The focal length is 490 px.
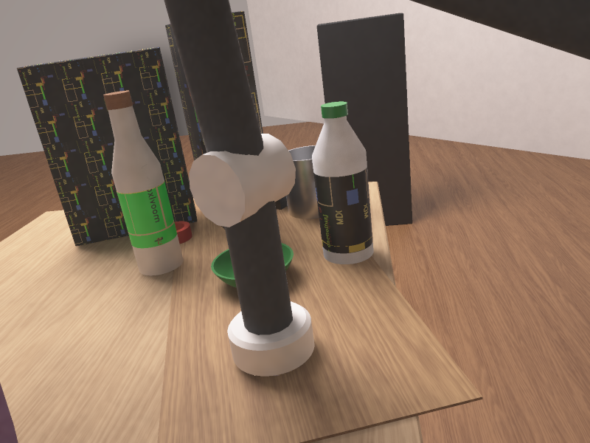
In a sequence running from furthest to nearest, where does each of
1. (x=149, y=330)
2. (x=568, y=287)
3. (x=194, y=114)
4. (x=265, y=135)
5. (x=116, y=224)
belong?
(x=568, y=287)
(x=116, y=224)
(x=194, y=114)
(x=149, y=330)
(x=265, y=135)

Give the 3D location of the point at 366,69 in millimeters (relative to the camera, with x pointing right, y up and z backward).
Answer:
(311, 662, -2144)

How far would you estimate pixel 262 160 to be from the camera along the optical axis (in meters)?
0.377

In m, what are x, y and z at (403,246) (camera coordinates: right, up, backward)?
(0.482, -0.114, -2.191)

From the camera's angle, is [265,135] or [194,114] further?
[194,114]

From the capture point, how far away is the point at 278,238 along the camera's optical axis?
16.13 inches

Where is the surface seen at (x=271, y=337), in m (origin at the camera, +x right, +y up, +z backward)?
(-0.020, -0.100, -0.423)

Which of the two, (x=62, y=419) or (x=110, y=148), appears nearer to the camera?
(x=62, y=419)

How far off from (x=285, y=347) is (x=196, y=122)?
42.6cm

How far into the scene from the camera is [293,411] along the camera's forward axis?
15.26 inches

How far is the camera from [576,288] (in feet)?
5.654

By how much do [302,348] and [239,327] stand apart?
0.060 meters

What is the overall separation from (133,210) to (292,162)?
0.951 feet

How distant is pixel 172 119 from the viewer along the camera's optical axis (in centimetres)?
74.2

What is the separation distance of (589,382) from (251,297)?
1273 millimetres

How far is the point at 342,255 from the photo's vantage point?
0.599 metres

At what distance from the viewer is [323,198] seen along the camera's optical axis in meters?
0.582

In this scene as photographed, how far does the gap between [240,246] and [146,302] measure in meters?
0.243

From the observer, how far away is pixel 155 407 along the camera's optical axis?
1.364 ft

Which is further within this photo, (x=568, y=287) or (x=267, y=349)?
(x=568, y=287)

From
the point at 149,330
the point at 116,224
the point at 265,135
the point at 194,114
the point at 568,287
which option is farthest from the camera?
the point at 568,287

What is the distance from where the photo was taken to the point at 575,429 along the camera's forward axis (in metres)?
1.183

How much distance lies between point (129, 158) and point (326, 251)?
26.5cm
